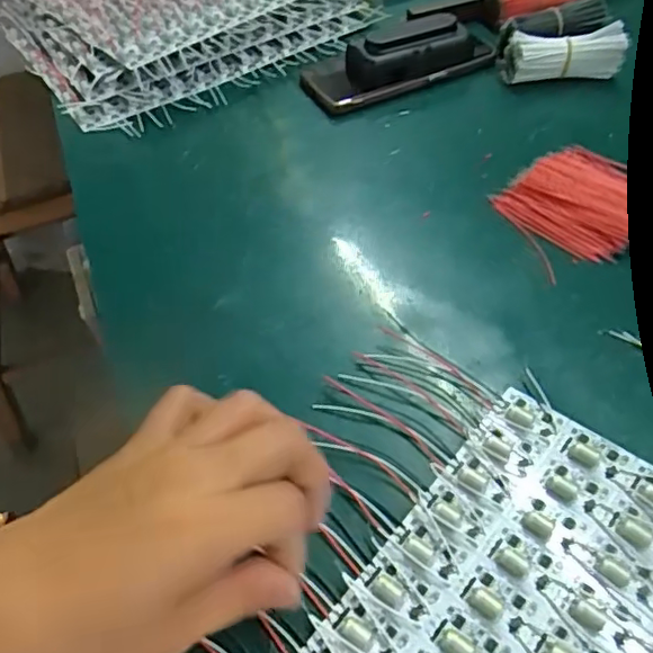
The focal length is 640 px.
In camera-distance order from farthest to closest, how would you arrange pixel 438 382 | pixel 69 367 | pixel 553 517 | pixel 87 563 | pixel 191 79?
pixel 69 367 → pixel 191 79 → pixel 438 382 → pixel 553 517 → pixel 87 563

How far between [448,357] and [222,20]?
398 millimetres

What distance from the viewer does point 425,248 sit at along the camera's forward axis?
1.381 feet

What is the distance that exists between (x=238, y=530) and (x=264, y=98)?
426 millimetres

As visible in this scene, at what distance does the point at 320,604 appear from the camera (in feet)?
0.92

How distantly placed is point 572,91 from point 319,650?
0.47 meters

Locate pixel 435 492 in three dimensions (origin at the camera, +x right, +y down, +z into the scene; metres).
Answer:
(0.053, 0.081, 0.312)

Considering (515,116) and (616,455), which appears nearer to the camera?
(616,455)

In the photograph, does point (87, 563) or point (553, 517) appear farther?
point (553, 517)

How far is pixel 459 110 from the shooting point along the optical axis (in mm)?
524

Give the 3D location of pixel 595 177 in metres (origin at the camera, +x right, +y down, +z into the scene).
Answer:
(0.181, -0.101, 0.434)

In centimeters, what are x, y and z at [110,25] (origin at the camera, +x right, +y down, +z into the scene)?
(-19.4, -27.2, 58.1)

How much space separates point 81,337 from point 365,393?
88.8cm

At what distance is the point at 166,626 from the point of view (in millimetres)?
219

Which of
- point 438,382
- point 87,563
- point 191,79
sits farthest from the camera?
point 191,79

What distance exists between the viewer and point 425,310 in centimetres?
38.6

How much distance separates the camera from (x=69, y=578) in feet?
0.69

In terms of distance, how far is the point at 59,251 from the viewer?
4.518 feet

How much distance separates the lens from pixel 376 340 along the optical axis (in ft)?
1.22

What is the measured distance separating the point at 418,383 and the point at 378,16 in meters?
0.41

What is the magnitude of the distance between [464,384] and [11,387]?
35.88 inches

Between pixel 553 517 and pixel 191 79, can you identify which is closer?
pixel 553 517

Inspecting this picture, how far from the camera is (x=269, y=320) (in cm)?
39.3
